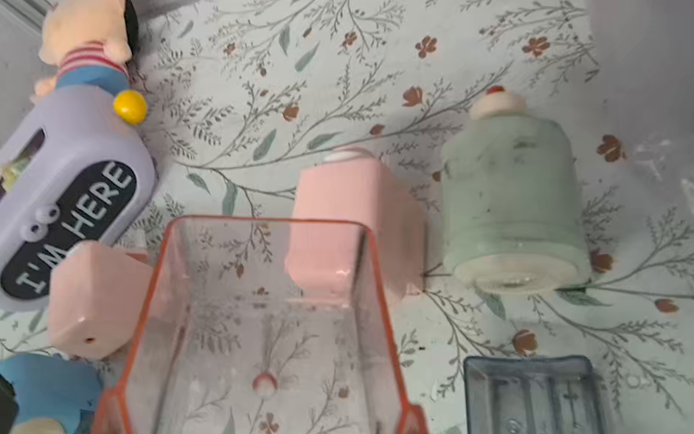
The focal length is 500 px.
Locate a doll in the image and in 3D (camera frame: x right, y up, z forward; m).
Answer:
(91, 42), at (-0.285, 0.181, 0.501)

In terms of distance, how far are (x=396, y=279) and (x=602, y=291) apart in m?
0.100

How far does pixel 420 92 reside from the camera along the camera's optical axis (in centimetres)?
37.2

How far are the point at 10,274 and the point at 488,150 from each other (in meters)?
0.412

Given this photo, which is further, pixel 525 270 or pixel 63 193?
pixel 63 193

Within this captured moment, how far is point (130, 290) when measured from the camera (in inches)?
14.06

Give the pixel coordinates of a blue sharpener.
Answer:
(49,405)

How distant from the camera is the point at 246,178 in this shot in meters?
0.418

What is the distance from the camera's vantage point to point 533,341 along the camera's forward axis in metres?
0.285

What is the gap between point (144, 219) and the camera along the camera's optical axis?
46.2cm

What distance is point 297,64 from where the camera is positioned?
0.439 m

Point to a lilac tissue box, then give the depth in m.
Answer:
(56, 206), 0.394 m

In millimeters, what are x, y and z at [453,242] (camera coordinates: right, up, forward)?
(44, -10, 230)

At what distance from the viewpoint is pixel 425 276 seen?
0.321 m

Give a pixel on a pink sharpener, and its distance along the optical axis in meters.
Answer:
[396, 224], 0.287 meters

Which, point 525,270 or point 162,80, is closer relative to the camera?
point 525,270

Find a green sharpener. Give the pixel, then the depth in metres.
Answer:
(511, 206), 0.217 metres

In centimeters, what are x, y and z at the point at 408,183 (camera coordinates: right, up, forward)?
(3.8, 2.2, 35.1)

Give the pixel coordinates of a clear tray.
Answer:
[259,359]

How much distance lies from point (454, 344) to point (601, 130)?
0.139 meters

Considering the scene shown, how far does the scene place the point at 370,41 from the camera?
411 millimetres

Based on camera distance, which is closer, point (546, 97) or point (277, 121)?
point (546, 97)

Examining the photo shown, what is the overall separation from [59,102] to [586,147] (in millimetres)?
418
